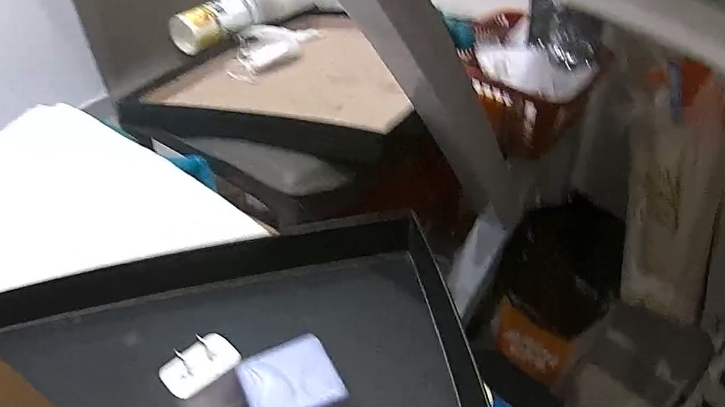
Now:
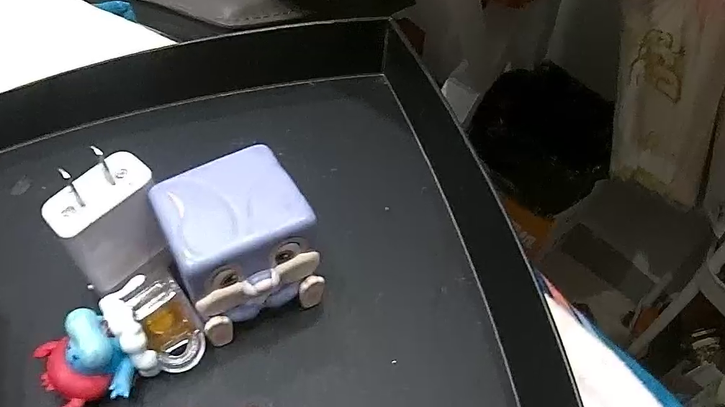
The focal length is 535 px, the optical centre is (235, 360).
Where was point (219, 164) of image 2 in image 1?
[284, 349]
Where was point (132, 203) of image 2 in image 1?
[225, 376]
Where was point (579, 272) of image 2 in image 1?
[608, 384]
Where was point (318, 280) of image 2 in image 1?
out of view
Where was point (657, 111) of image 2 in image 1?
[659, 240]
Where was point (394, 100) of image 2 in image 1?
[416, 277]
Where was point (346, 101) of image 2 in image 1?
[379, 280]
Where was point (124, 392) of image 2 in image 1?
out of view
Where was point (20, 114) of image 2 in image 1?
[127, 279]
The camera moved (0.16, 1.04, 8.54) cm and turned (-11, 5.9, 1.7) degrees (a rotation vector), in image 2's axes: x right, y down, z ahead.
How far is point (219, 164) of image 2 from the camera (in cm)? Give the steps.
Match in image 1: (284, 349)
Lens distortion: too large to triangulate
Depth by eye ≈ 17.0 cm
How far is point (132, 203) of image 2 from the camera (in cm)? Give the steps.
Match in image 1: (225, 376)
Lens distortion: too large to triangulate
Depth by eye ≈ 17.3 cm
